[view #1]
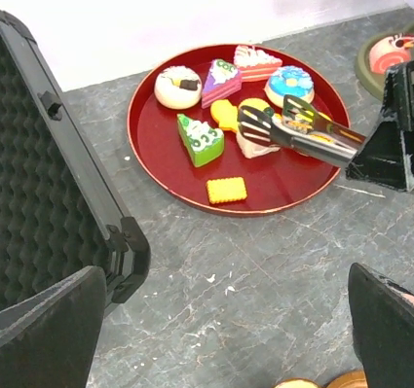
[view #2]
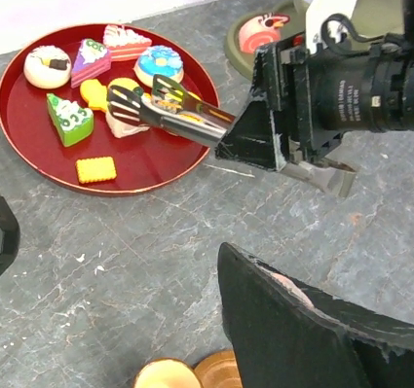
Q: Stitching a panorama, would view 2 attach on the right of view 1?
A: yes
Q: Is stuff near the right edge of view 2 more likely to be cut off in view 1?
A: yes
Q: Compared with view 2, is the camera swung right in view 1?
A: no
